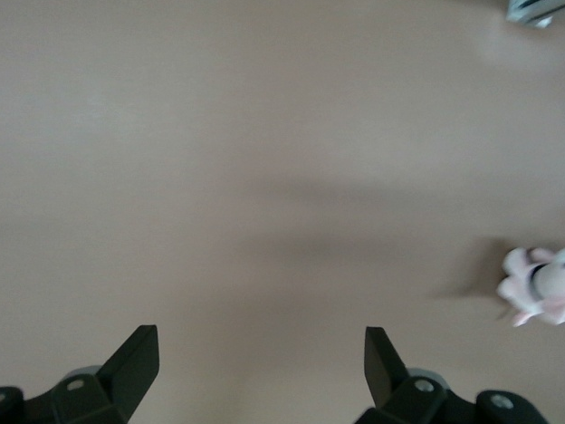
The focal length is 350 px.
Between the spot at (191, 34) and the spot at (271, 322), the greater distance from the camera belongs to the spot at (271, 322).
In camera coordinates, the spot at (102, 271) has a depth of 54.0 centimetres.
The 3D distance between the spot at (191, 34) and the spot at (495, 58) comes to 50.9 centimetres.
